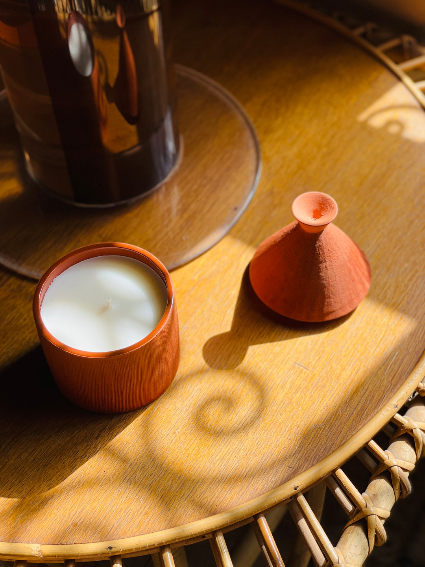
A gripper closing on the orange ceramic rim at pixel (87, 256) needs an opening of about 80 millimeters.
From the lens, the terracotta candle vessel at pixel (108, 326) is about 483 millimeters away.
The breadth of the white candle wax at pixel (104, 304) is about 73 millimeters.
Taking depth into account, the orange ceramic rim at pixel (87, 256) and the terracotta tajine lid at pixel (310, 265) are 139 millimeters apart.
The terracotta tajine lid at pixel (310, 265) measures 76 millimeters across.
